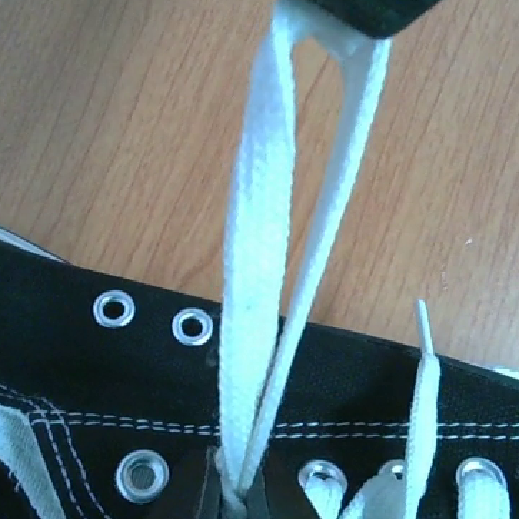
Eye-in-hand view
Operator: Suppose the metal eyelet at <142, 473> gets packed so it sits right over the shoe at <27, 392>. In the photo, does the metal eyelet at <142, 473> move right or left?
Robot: Left
Operator: If this image were spun half a turn, would the gripper appear left of the shoe at <27, 392>?
Robot: Yes
Operator: Were the photo reflected across its vertical midline, where would the metal eyelet at <142, 473> end up, left or right?
Robot: Right
